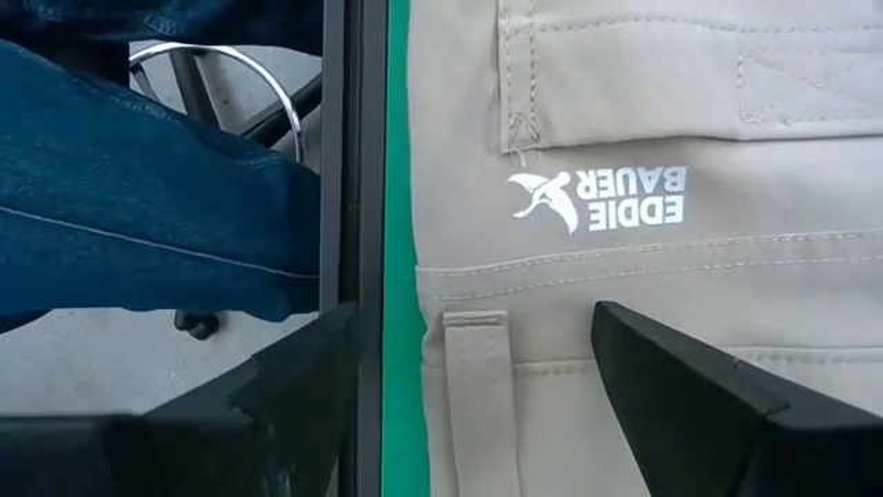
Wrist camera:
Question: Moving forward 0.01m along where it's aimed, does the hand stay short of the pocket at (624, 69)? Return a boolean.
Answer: true

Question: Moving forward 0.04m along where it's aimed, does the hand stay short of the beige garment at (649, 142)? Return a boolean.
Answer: false

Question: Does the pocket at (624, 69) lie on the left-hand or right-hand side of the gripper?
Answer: right

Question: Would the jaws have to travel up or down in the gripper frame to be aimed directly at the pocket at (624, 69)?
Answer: up

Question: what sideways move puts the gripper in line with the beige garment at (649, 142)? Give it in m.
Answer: 0.042 right

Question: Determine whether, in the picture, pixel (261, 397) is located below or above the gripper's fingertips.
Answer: below

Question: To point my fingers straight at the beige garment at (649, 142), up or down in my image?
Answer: up

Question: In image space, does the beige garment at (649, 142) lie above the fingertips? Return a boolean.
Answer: true

